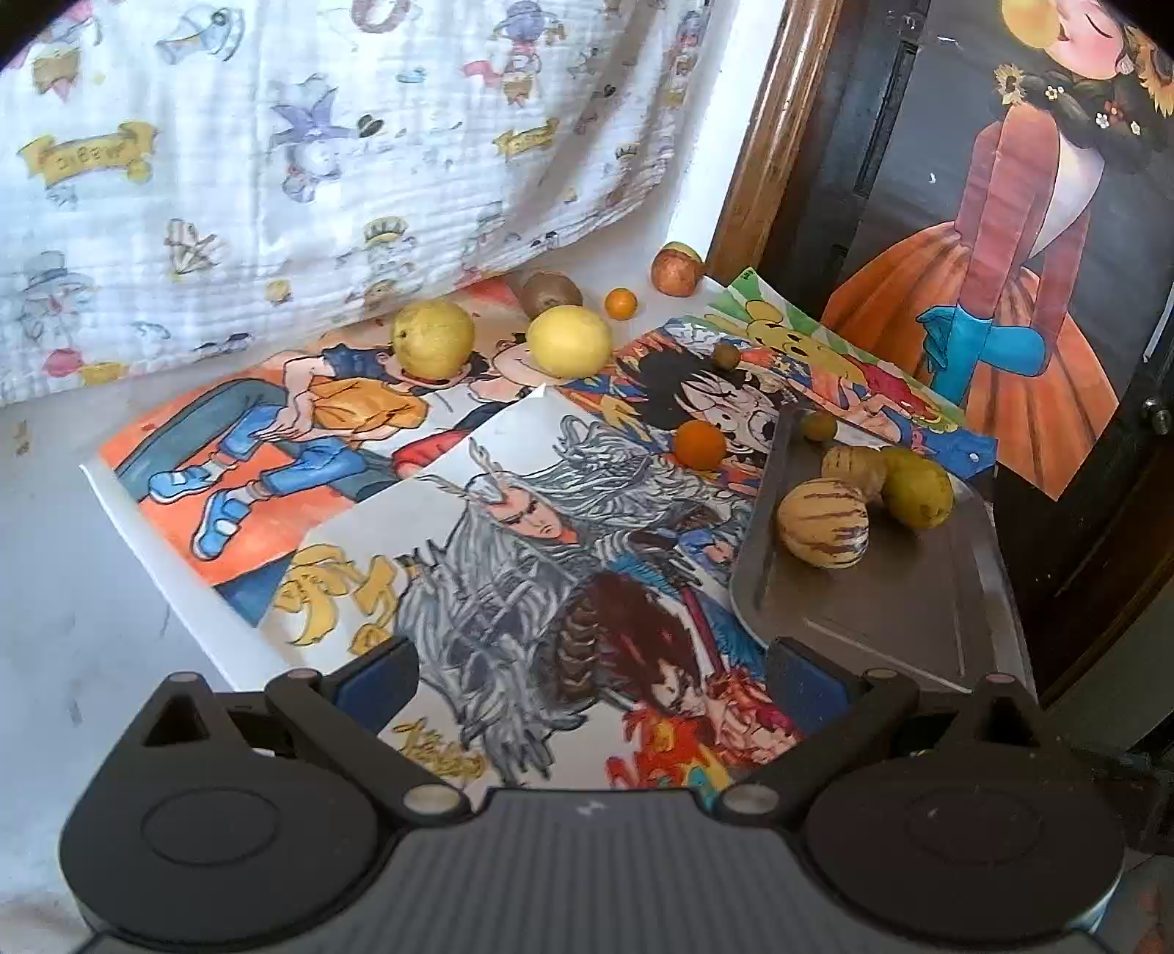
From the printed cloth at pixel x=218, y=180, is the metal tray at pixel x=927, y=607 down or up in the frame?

Down

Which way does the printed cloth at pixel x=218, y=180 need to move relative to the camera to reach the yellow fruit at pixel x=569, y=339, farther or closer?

Farther

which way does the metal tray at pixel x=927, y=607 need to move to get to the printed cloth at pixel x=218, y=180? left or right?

Left

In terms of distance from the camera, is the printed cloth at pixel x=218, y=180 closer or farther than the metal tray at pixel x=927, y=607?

Closer

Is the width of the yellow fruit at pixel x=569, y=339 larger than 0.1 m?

No

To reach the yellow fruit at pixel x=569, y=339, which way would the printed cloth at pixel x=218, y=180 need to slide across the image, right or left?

Right

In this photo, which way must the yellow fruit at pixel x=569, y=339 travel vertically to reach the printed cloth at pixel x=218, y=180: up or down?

Up

